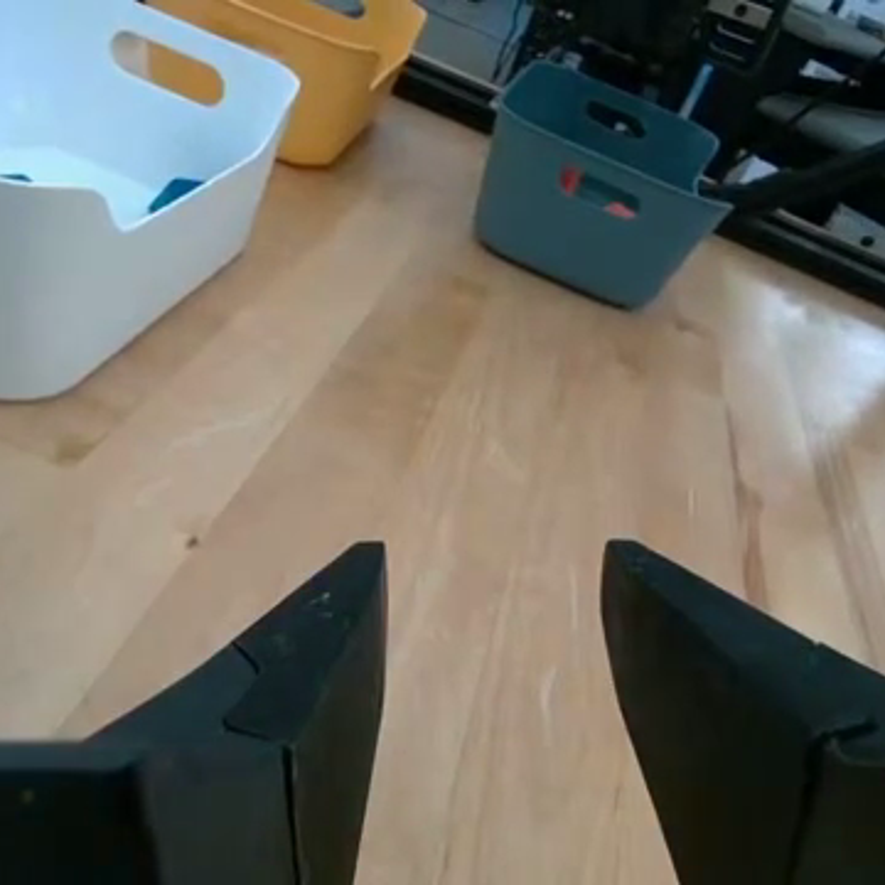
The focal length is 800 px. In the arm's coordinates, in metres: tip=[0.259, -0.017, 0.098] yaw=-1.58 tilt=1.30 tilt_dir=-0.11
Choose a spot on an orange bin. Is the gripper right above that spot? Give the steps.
Orange bin: pixel (345, 52)
Where the gripper would land: below the image
Gap right in the image ≈ -0.046 m
Gap up in the image ≈ 0.399 m
Image right, in the arm's axes = (cos(yaw), sin(yaw)) = (cos(-1.58), sin(-1.58)) = (-0.009, -1.000)
Image up, in the arm's axes = (-sin(yaw), cos(yaw)) = (1.000, -0.009)
Move = gap right · image right + gap up · image up = -0.046 · (-0.009, -1.000) + 0.399 · (1.000, -0.009) = (0.399, 0.042) m
New position = tip + move = (0.259, -0.017) + (0.399, 0.042) = (0.658, 0.025) m
Distance to move = √(0.399² + 0.042²) = 0.401 m
Lined up (within 0.02 m)? 0.401 ≥ 0.02, so no
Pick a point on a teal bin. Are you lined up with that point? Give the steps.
Teal bin: pixel (596, 212)
Where the gripper would land: below the image
Gap right in the image ≈ 0.108 m
Gap up in the image ≈ 0.353 m
Image right, in the arm's axes = (cos(yaw), sin(yaw)) = (cos(-1.58), sin(-1.58)) = (-0.009, -1.000)
Image up, in the arm's axes = (-sin(yaw), cos(yaw)) = (1.000, -0.009)
Move = gap right · image right + gap up · image up = 0.108 · (-0.009, -1.000) + 0.353 · (1.000, -0.009) = (0.352, -0.111) m
New position = tip + move = (0.259, -0.017) + (0.352, -0.111) = (0.611, -0.128) m
Distance to move = √(0.352² + (-0.111)²) = 0.369 m
Lined up (within 0.02 m)? 0.369 ≥ 0.02, so no
